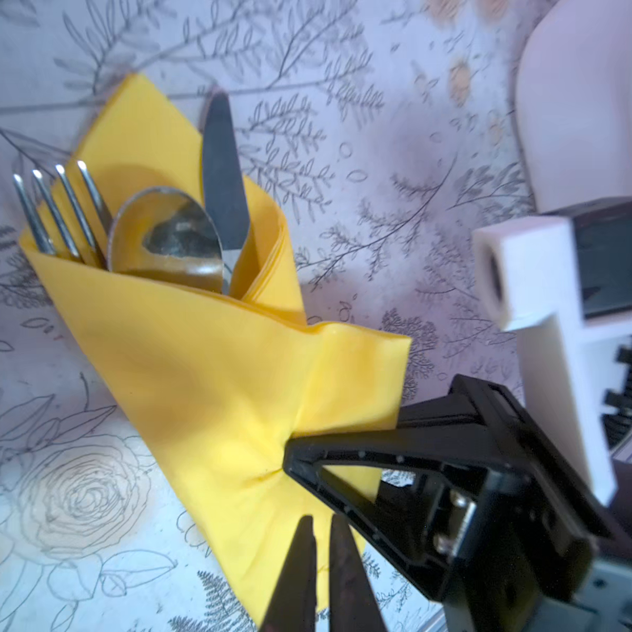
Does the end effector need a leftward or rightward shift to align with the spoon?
left
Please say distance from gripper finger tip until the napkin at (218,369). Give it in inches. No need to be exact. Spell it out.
two inches
